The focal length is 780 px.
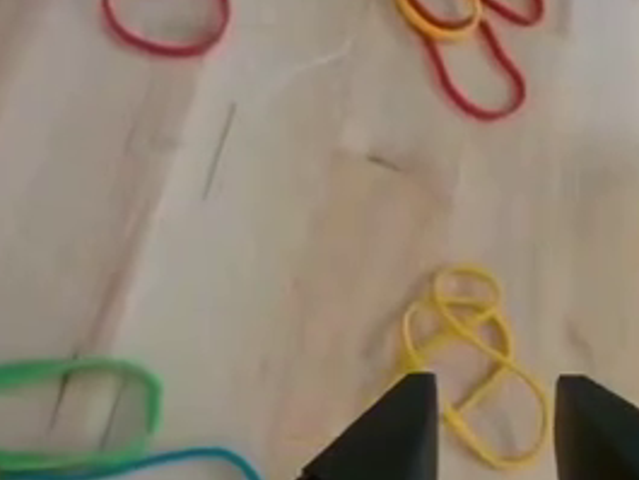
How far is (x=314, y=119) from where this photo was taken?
0.254 meters

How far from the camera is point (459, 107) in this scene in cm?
27.9

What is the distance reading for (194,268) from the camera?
0.720 feet

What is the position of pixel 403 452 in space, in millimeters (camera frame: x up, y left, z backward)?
(-21, -9, -78)

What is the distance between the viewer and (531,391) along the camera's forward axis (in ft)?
0.808

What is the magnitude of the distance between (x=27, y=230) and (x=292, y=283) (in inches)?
2.72

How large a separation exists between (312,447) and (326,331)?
0.033 m

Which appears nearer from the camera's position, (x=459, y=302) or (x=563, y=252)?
(x=459, y=302)

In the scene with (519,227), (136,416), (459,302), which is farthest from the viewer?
(519,227)

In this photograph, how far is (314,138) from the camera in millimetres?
251

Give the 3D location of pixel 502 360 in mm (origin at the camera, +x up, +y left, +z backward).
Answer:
(-39, -59, -247)

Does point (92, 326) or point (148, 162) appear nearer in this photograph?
point (92, 326)

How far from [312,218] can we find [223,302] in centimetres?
3.9

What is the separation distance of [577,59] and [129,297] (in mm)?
208

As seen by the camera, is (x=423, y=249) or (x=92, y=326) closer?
(x=92, y=326)

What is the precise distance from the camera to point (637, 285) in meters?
0.283

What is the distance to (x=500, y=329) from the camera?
25.1 cm

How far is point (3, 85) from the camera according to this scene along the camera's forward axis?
21.9 centimetres

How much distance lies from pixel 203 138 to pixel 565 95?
150 millimetres

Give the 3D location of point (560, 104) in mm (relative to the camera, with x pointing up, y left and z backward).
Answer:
(53, -95, -301)

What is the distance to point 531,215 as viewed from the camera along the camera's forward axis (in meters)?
0.274

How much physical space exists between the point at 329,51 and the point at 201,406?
4.93 inches

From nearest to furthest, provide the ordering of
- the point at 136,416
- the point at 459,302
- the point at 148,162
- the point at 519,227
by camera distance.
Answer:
the point at 136,416
the point at 148,162
the point at 459,302
the point at 519,227
